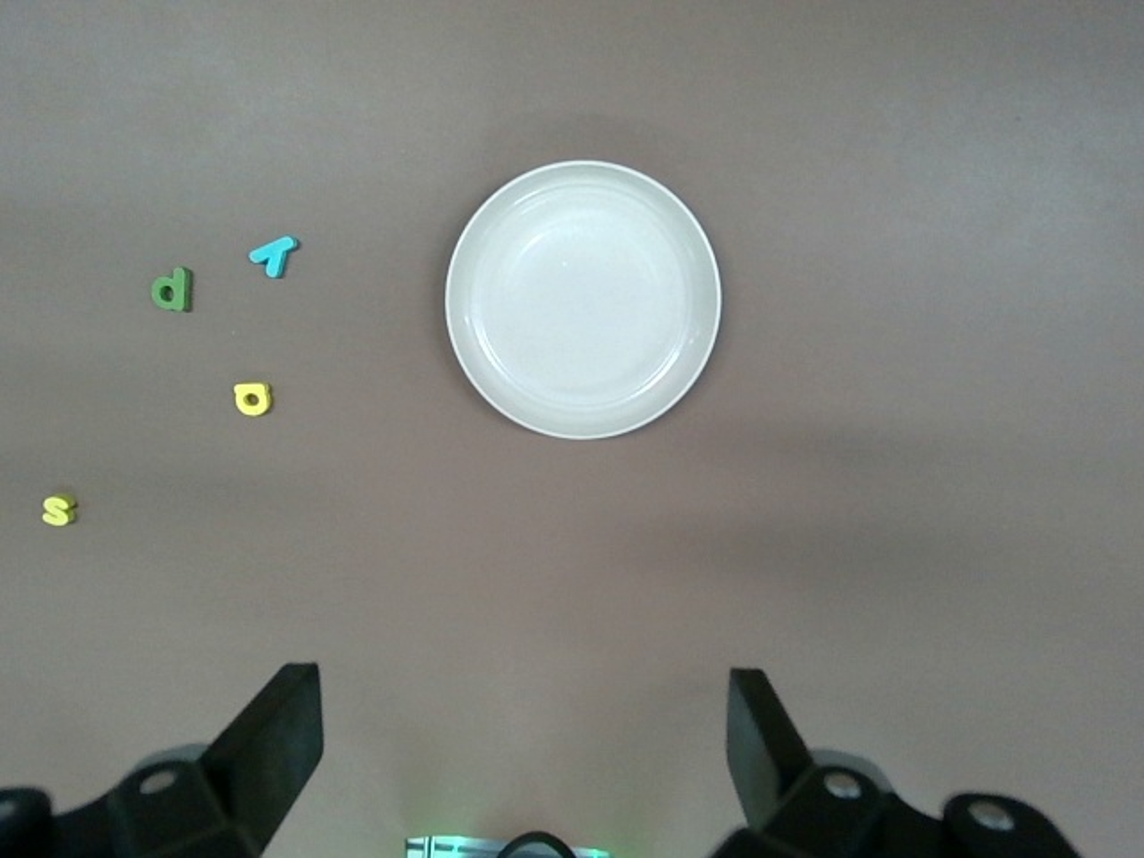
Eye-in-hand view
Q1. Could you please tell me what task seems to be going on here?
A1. The gripper may be about to pick up the letters, perhaps to put them on the plate.

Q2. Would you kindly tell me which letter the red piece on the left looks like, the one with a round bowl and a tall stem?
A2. It's green, not red, and looks like a "d".

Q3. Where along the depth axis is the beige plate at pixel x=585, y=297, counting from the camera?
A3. 51.7cm

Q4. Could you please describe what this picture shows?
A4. A white plate and four small colourful letters lie on a plain greyish-brown surface, with two black gripper fingers and part of a lit device at the bottom edge.

